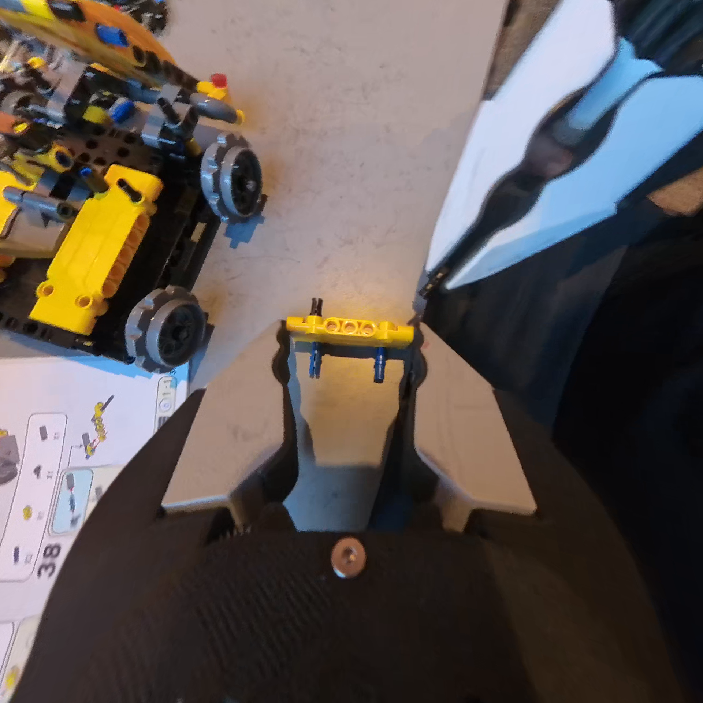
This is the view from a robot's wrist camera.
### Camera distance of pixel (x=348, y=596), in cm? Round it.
Close to 5 centimeters.

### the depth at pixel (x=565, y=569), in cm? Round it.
About 5 centimeters from the camera.

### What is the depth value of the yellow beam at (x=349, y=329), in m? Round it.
About 0.13 meters.

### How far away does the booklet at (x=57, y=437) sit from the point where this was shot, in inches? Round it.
I'd say 6 inches.

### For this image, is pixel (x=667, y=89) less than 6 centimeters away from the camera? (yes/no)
no

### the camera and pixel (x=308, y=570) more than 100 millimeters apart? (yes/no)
no

